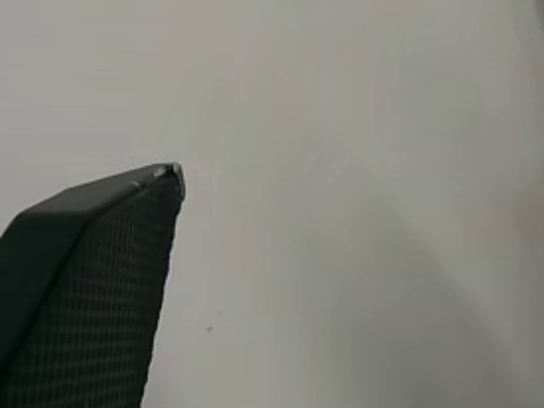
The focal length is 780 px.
**Let me know the depth of the spot at (x=476, y=95). (Unit: inches)**
~6.8 in

**Where along the depth axis is the spot at (x=318, y=359), counting from the camera? (Unit: inches)**
~6.1 in

**Tell me the distance from the viewpoint to the spot at (x=136, y=235). (Unit: inches)**
~3.5 in

**Using depth, how far is the spot at (x=136, y=235) from the spot at (x=373, y=328)? (Unit: inches)**
~3.1 in

**Measure the spot at (x=525, y=385) to the spot at (x=397, y=198), straight line. (Unit: inches)**
~1.8 in

**How far off is the spot at (x=525, y=385) from whoever took this picture? (Unit: inches)**
~5.6 in

**Tell me if the spot at (x=379, y=243) is nearer to the camera than 10 in. (yes/no)**
yes

